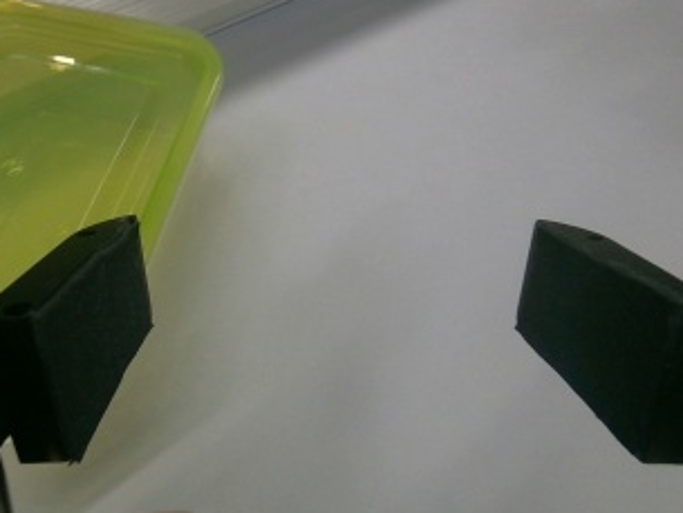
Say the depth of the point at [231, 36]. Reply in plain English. The camera's distance to the point at [231, 36] comes out to 10.1 in.
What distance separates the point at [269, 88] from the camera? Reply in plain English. The camera's distance to the point at [269, 88] comes out to 9.6 in.
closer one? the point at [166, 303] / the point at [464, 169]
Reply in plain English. In the comparison between the point at [166, 303] and the point at [464, 169], the closer to the camera is the point at [166, 303].
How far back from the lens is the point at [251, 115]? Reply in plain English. The range from the camera to the point at [251, 115] is 9.2 in.
